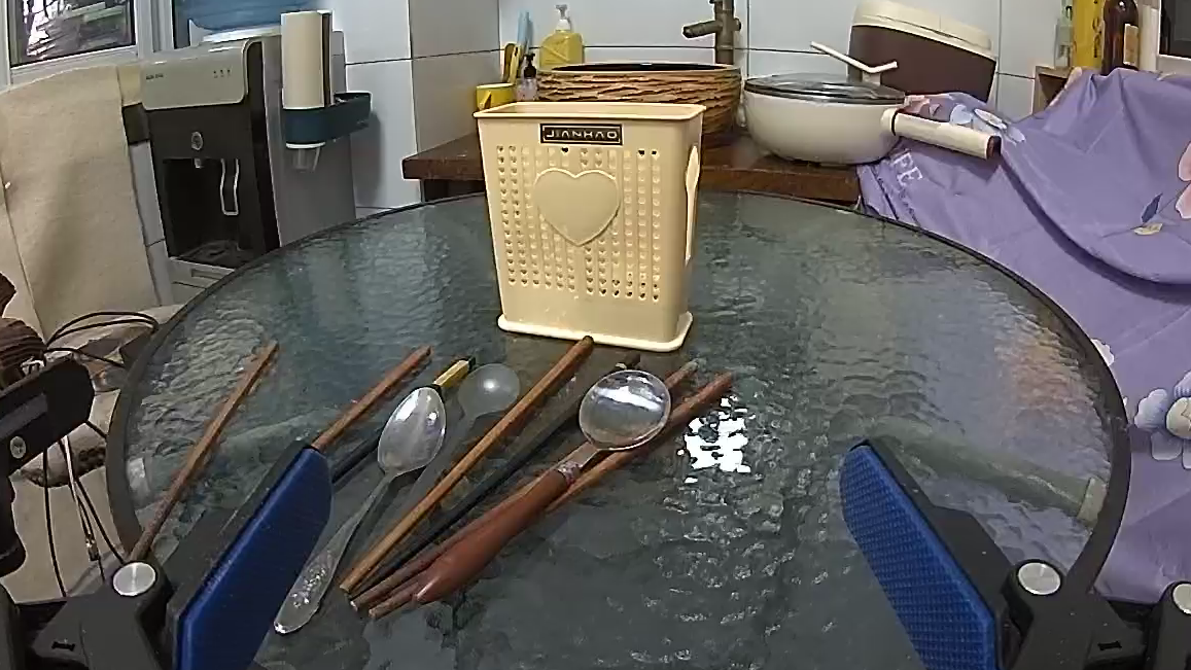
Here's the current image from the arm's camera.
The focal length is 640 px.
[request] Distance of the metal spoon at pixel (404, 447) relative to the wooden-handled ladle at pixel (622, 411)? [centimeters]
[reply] approx. 11.3 centimeters
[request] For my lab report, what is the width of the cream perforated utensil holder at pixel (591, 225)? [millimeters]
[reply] approx. 136 millimeters
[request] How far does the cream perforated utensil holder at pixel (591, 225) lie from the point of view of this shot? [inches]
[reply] approx. 15.9 inches
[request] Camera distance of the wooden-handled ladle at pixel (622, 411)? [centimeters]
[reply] approx. 31.3 centimeters
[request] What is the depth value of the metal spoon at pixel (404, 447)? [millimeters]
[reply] approx. 305 millimeters
